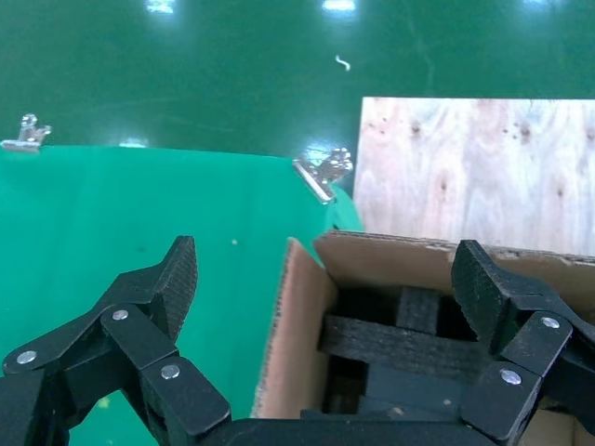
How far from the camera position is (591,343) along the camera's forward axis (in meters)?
0.095

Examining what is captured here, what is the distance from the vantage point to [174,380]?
82mm

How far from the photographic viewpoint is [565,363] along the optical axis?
0.093 meters

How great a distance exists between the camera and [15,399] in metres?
0.077

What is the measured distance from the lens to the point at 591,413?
0.305ft

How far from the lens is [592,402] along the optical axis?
0.092 meters

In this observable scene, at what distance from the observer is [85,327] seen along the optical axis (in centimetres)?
9.8

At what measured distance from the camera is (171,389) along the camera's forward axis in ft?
0.260

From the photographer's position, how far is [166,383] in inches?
3.19
